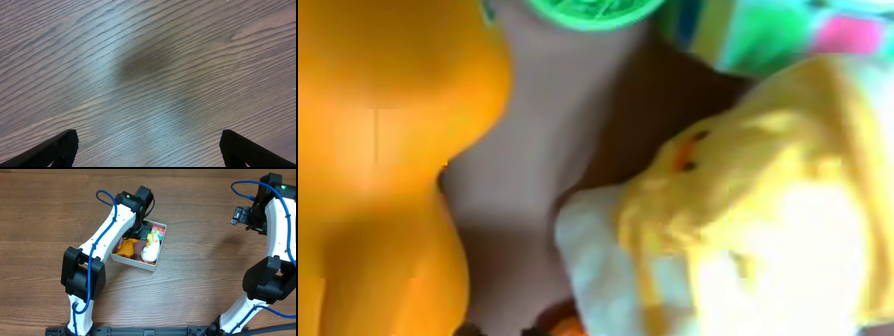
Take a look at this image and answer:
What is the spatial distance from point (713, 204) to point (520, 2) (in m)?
0.089

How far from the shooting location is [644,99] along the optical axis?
193 mm

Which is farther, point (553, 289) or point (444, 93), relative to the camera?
point (553, 289)

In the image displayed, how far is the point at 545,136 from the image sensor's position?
0.630 feet

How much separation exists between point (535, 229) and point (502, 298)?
3.3 centimetres

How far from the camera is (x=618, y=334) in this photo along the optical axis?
15.6 centimetres

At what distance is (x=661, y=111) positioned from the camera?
0.195 metres

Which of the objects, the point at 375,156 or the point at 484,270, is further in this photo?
the point at 484,270

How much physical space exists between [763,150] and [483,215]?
0.357 feet

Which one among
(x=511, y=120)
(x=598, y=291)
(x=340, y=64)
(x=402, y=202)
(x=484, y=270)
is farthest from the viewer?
(x=484, y=270)

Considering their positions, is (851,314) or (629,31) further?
(629,31)

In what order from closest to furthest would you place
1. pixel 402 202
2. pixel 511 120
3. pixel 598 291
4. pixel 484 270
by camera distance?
1. pixel 402 202
2. pixel 598 291
3. pixel 511 120
4. pixel 484 270

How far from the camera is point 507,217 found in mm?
203

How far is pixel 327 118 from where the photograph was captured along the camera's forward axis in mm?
115

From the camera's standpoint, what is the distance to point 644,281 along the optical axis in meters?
0.153

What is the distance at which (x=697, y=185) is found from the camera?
131 millimetres

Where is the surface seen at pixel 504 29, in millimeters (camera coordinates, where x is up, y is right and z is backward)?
(44, -29, -176)

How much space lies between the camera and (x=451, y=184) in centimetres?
19.4

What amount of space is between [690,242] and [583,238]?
0.178 ft

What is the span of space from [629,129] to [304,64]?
4.38 inches

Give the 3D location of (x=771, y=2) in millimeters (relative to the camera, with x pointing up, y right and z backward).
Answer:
(38, 40, -138)

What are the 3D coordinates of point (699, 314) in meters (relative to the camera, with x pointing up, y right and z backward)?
(-0.033, 0.022, -0.134)

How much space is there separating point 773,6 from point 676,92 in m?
0.058
